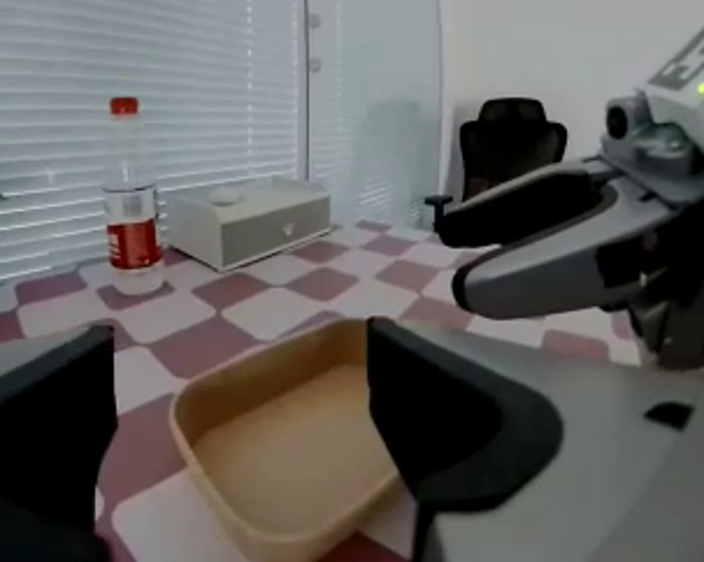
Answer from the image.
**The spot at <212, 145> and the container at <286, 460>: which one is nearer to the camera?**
Depth-wise, of the spot at <212, 145> and the container at <286, 460>, the nearer is the container at <286, 460>.

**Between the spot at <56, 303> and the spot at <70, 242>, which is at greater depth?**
In terms of distance to the camera, between the spot at <56, 303> and the spot at <70, 242> the larger belongs to the spot at <70, 242>.

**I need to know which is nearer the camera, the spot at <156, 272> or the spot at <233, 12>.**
Weighing the spot at <156, 272> against the spot at <233, 12> for camera distance, the nearer is the spot at <156, 272>.

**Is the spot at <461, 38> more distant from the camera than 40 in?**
yes

